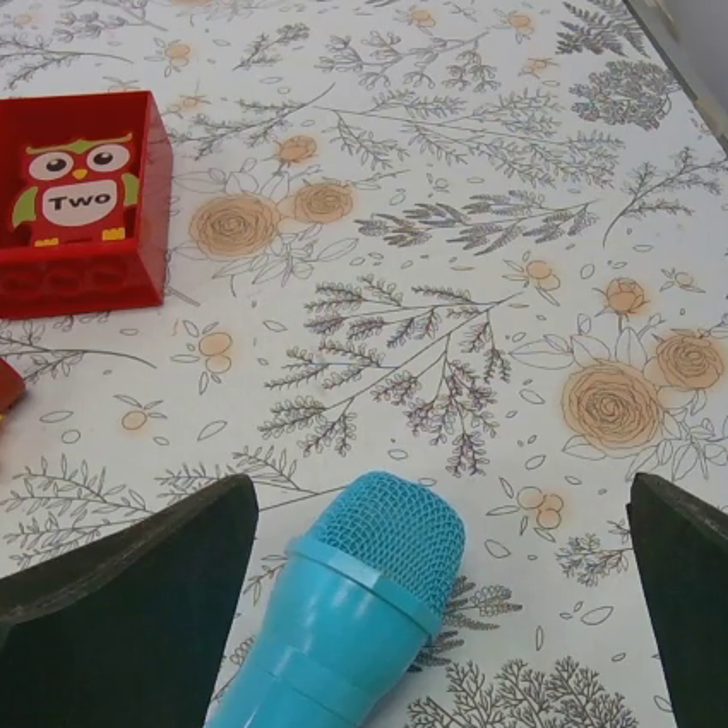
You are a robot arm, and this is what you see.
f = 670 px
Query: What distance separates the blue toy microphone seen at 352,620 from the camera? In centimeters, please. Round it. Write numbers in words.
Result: seventeen centimetres
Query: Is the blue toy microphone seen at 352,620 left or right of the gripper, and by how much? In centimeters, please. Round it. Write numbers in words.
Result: two centimetres left
